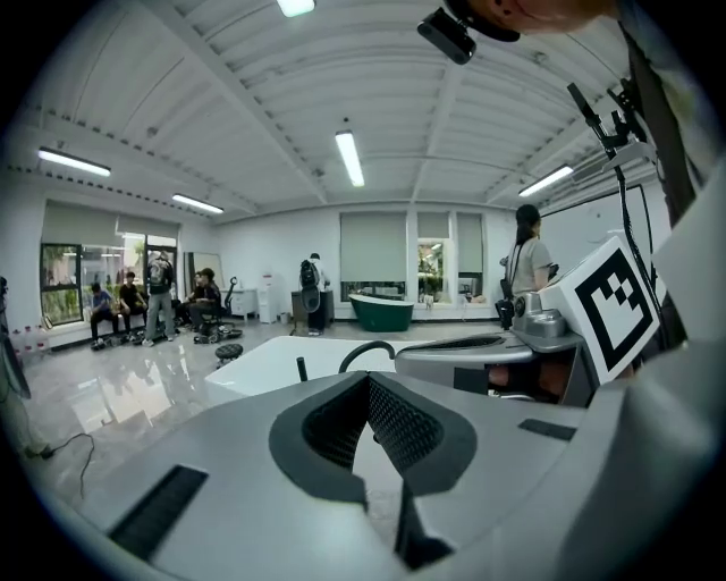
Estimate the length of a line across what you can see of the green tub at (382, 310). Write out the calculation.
Actual size ≈ 109.4 cm
Edges: (354, 311), (411, 319)
Apparent size = √((411 - 354)² + (319 - 311)²) = 58 px
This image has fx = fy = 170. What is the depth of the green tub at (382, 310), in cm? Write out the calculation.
Distance from the camera = focal length · actual size / apparent size = 170 · 109.4 / 58 = 320.7 cm
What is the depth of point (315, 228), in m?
3.89
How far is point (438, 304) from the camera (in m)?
3.69
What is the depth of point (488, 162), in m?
2.10
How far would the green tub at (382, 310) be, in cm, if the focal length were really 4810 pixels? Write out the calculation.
Distance from the camera = focal length · actual size / apparent size = 4810 · 109.4 / 58 = 9072.7 cm
